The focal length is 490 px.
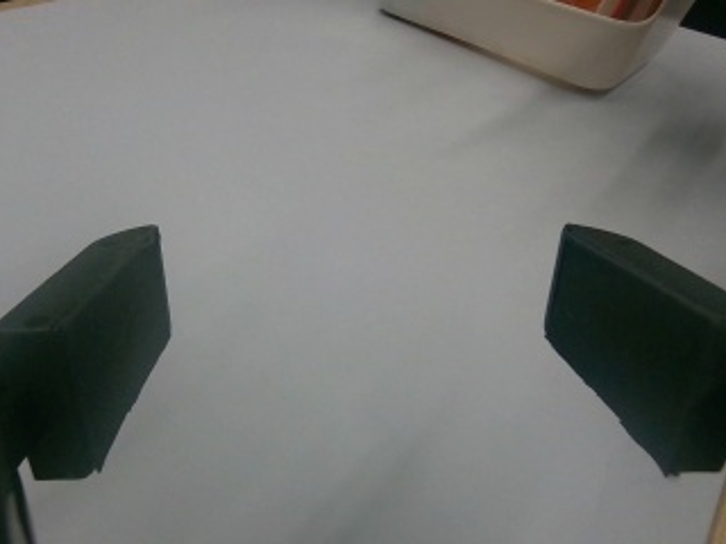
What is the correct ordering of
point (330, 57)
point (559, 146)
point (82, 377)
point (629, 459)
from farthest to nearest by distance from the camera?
1. point (330, 57)
2. point (559, 146)
3. point (629, 459)
4. point (82, 377)

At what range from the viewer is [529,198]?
0.272 metres

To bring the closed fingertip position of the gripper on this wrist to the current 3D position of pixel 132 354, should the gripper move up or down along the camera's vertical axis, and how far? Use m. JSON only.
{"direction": "down", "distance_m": 0.019}

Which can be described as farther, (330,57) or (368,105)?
(330,57)

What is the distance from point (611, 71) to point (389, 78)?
0.501 feet

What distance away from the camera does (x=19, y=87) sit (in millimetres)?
284

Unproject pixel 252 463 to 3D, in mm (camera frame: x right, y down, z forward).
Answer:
(-34, 60, 151)

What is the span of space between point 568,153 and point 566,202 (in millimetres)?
54

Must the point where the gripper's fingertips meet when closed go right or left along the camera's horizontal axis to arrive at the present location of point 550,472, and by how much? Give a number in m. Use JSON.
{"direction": "right", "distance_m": 0.064}

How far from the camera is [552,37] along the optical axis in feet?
1.153

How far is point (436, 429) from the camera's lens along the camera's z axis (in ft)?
0.555

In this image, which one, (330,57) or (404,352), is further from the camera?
(330,57)

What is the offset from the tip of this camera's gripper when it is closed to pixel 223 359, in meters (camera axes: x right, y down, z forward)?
(-0.048, 0.036, 0.067)

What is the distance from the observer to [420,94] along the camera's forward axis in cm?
34.0

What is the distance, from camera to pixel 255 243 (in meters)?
0.218

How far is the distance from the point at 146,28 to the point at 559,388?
0.373 m

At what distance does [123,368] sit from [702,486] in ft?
0.612

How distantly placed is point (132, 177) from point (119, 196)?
1.5cm

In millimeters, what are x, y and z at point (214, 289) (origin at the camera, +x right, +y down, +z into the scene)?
(-61, 7, 197)

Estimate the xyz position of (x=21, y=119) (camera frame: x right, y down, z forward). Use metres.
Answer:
(-0.191, -0.086, 0.261)

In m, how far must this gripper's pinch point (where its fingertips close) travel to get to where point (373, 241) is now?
0.123

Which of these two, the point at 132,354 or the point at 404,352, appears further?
the point at 404,352

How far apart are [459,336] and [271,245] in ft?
0.295

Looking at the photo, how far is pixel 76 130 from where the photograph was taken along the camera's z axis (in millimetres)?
260

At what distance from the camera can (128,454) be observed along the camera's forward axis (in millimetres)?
146

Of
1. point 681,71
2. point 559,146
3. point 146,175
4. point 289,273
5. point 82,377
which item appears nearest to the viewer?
point 82,377

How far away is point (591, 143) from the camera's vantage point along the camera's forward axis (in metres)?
0.321
